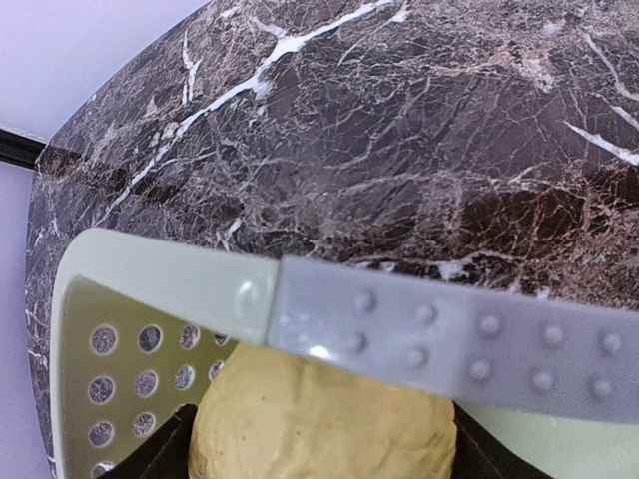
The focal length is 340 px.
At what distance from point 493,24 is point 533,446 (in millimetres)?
158

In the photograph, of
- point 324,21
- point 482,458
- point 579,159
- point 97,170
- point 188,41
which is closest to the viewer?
point 482,458

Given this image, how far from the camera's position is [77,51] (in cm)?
23.3

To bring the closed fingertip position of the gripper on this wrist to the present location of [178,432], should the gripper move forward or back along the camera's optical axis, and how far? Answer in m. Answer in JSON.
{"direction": "back", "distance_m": 0.019}

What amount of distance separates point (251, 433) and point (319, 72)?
141mm

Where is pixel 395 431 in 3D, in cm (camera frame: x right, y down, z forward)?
(1.8, 3.9, 6.2)

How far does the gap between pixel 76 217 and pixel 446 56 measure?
27.3cm

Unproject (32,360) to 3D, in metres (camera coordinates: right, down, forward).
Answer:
(-0.292, 0.126, 0.261)

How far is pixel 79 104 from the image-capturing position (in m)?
0.306

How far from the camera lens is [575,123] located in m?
0.091

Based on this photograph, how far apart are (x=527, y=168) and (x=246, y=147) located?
11.9 cm

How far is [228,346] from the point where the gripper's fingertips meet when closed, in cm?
4.4

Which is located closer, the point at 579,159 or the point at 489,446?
the point at 489,446

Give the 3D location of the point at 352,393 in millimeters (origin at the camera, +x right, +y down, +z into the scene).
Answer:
(8, 31, 64)

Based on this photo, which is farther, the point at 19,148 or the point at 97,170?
the point at 19,148

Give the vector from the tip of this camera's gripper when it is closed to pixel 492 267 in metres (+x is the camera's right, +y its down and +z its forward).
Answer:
(0.056, -0.045, 0.008)

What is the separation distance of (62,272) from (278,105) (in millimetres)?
117

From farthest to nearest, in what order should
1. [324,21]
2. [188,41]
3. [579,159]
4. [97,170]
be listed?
[97,170]
[188,41]
[324,21]
[579,159]

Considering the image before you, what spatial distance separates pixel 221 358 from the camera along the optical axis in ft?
0.379

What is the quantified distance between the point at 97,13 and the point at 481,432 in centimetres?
34.9

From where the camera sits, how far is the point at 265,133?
150mm

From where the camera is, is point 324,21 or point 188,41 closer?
point 324,21

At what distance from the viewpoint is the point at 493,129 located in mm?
105

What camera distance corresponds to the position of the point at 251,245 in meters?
0.144

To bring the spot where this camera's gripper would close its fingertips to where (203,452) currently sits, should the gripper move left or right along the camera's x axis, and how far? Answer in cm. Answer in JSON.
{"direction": "left", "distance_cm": 2.7}

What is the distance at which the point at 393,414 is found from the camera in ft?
0.208

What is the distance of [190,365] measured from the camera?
0.339 ft
